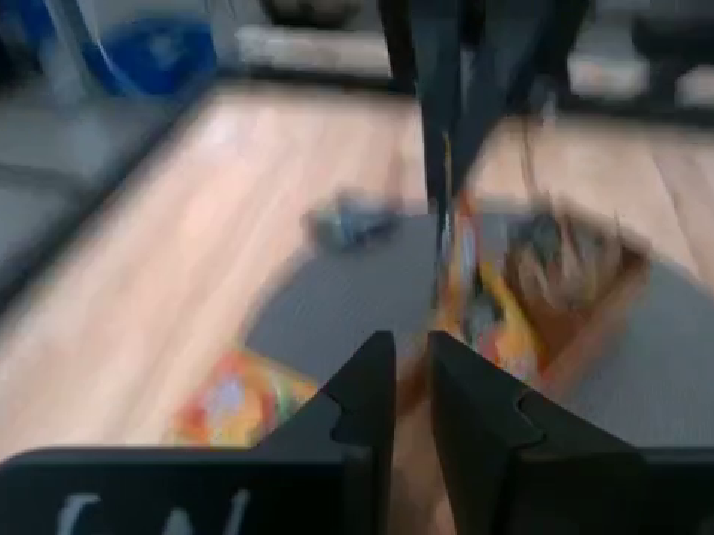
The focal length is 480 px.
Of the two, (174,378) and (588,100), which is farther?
(588,100)

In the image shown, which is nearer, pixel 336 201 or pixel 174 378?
pixel 174 378

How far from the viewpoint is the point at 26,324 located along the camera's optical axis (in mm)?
349

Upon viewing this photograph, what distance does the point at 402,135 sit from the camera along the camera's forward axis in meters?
0.55

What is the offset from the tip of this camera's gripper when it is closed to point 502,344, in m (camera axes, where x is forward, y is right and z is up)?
(0.181, 0.076, -0.027)

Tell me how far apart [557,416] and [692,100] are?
2.224 feet

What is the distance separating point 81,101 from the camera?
2.40m

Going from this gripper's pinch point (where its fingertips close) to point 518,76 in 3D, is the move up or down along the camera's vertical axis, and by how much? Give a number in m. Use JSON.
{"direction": "up", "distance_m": 0.084}

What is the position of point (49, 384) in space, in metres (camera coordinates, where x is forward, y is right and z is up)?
(0.315, -0.200, -0.076)

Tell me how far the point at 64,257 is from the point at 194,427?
0.21 meters

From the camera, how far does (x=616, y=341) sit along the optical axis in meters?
0.34

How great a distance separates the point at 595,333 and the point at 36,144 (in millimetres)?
2466

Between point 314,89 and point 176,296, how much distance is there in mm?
370

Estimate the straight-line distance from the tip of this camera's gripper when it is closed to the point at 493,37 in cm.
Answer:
10.8

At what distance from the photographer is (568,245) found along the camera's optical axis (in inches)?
12.49

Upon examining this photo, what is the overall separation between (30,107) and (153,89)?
590 millimetres

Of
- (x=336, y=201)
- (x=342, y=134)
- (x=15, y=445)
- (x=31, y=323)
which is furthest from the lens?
(x=342, y=134)

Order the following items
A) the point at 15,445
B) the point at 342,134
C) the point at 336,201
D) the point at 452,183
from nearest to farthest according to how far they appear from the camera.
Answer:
the point at 452,183 < the point at 15,445 < the point at 336,201 < the point at 342,134

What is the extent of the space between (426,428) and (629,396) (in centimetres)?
13.9

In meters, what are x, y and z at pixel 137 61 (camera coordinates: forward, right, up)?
(2.330, -1.052, 0.990)

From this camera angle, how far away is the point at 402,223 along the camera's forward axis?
0.43 metres

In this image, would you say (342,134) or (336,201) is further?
(342,134)

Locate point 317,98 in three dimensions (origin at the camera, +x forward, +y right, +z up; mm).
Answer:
(610, -49, 213)

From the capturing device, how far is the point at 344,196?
461 millimetres

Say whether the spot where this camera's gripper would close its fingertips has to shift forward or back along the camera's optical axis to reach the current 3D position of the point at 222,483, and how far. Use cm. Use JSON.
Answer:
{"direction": "back", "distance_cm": 7.5}

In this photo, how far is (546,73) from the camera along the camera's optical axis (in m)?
0.18

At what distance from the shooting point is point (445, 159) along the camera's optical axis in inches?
5.98
